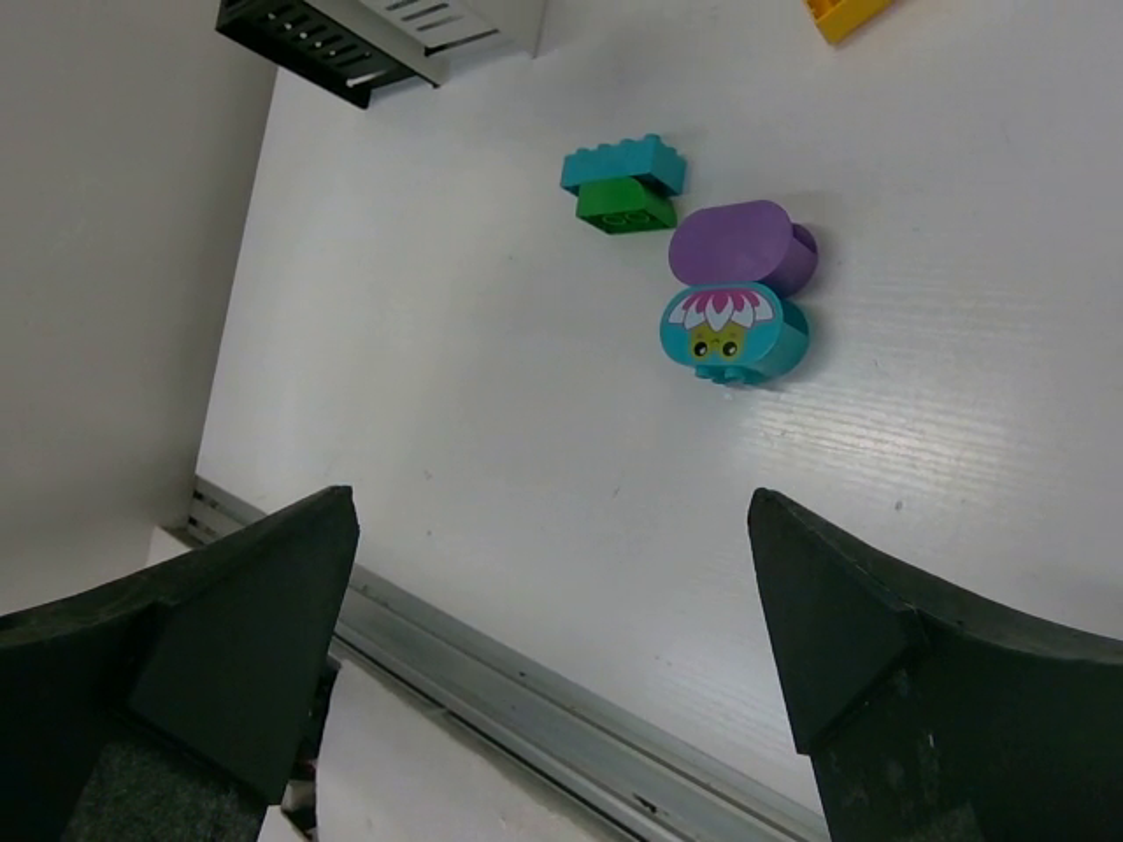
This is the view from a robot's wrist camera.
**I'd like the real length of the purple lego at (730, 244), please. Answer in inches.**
2.6 inches.

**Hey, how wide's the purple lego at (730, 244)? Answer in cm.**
3.7 centimetres.

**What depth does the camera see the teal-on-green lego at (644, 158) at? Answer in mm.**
357 millimetres.

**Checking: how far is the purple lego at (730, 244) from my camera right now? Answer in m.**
0.317 metres.

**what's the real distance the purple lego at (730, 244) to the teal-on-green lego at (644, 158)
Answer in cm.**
7.6 centimetres.

